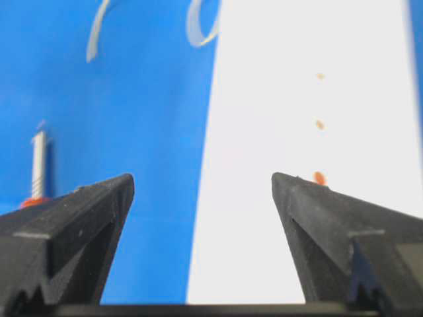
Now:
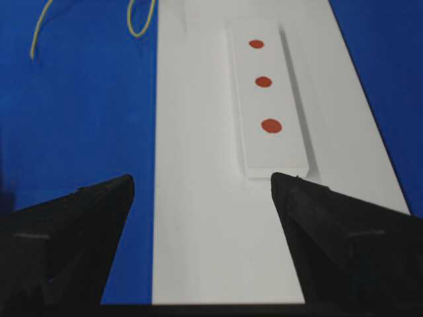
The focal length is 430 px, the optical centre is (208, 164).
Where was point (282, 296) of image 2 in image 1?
out of view
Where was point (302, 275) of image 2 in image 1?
on the gripper
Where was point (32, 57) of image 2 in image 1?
[88, 57]
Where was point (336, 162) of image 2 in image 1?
hidden
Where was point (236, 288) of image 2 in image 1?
out of view
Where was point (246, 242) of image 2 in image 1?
[283, 300]
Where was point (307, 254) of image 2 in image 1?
on the gripper
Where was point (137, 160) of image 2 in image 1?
[186, 193]
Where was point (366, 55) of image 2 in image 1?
out of view
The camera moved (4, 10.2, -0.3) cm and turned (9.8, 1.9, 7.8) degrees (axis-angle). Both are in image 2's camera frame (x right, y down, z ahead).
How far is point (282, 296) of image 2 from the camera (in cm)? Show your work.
Match in image 1: out of view, so can't triangulate
Estimated depth ~ 31.5 cm
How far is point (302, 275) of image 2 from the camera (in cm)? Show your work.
Match in image 1: it moves with the camera, so can't triangulate
Estimated depth ~ 13.0 cm
